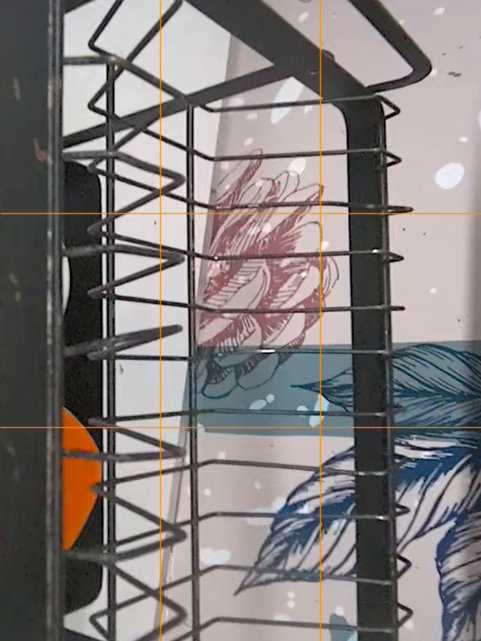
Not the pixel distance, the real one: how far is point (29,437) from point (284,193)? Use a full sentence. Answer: The actual distance between point (29,437) and point (284,193) is close to 56.2 centimetres.
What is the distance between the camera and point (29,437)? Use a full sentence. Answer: Point (29,437) is at a depth of 13.6 centimetres.
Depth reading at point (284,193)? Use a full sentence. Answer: Point (284,193) has a depth from the camera of 67.1 centimetres.
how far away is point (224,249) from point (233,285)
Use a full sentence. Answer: Taking depth into account, point (233,285) and point (224,249) are 4.4 centimetres apart.
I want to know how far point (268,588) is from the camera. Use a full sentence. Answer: The camera is separated from point (268,588) by 55.6 centimetres.
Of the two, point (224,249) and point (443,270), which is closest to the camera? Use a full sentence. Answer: Of point (224,249) and point (443,270), the one in front from the camera's view is point (443,270).
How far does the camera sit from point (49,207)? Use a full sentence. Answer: Relative to the camera, point (49,207) sits at a depth of 13.7 centimetres.
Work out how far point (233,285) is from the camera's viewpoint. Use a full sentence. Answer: By my estimate, point (233,285) is 66.3 centimetres from the camera.
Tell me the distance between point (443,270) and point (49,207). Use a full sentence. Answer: The real-world distance between point (443,270) and point (49,207) is approximately 48.0 centimetres.
